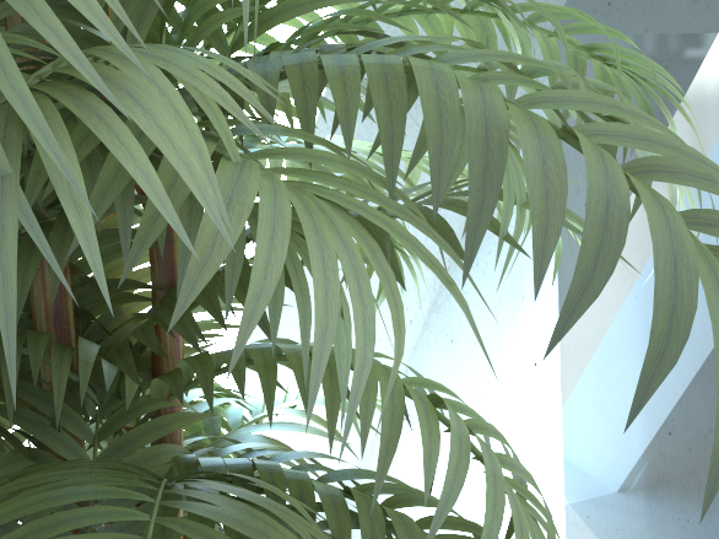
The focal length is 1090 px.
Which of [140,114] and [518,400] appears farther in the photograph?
[518,400]

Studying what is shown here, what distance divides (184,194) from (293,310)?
6.04 feet

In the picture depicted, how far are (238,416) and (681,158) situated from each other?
56 centimetres

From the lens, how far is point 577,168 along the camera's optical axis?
6.57 ft

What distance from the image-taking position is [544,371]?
214 cm

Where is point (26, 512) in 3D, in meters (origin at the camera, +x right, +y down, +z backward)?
(-0.14, 0.11, -0.46)

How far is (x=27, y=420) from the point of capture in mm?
697

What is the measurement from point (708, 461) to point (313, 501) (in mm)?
1336

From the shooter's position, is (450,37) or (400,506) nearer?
(400,506)

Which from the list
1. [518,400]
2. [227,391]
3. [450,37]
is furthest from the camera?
[518,400]

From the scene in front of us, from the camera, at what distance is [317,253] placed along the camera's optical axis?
0.40m

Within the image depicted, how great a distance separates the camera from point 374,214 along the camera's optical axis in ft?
1.43

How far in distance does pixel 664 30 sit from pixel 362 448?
1378 millimetres

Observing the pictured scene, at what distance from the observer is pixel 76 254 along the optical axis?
71cm

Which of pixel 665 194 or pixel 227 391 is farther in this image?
pixel 665 194

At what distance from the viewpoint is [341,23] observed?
72cm

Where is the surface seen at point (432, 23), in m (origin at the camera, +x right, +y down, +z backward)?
(0.06, -0.19, -0.84)

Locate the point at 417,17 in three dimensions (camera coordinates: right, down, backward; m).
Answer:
(0.04, -0.19, -0.83)

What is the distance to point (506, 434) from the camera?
2268 mm

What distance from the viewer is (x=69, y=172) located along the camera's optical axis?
30 cm

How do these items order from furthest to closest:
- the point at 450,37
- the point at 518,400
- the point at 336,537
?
the point at 518,400 > the point at 450,37 > the point at 336,537

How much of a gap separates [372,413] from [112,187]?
0.81 feet

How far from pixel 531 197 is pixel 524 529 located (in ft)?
0.85
